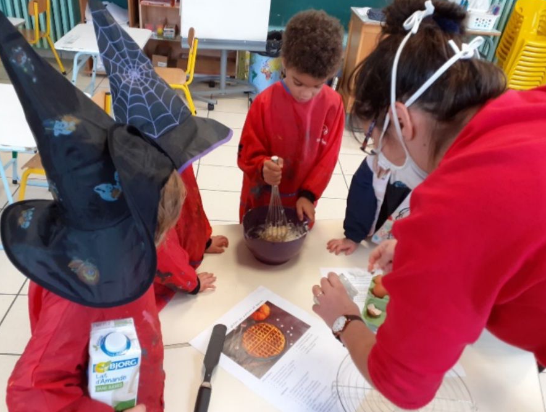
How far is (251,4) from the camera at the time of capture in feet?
11.8

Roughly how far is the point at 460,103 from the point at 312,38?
0.72 m

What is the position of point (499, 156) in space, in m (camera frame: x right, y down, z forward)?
(0.28, -0.06, 0.54)

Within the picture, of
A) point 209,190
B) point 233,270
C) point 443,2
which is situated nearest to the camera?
point 443,2

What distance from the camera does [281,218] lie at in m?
1.29

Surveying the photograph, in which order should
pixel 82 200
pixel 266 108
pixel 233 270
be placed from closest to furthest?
pixel 82 200
pixel 233 270
pixel 266 108

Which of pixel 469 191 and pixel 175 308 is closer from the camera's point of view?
pixel 469 191

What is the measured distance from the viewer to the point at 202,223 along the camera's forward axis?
3.92ft

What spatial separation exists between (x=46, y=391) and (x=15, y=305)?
1.40 meters

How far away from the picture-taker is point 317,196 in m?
1.53

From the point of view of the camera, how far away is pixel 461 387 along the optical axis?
35.7 inches

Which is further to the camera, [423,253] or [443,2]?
[443,2]

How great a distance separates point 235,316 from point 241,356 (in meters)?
0.11

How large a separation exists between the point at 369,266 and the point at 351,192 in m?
0.28

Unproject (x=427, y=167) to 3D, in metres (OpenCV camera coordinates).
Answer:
(0.29, -0.07, 0.81)

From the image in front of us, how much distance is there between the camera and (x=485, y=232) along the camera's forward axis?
526 mm

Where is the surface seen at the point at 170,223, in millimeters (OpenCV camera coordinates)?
(-191, 32, 814)

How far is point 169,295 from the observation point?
1043 mm

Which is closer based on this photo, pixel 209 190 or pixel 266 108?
pixel 266 108

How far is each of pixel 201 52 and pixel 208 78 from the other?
312 mm

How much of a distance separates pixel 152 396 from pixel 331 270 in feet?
1.83

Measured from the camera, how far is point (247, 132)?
1.51 meters

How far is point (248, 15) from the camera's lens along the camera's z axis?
363 cm
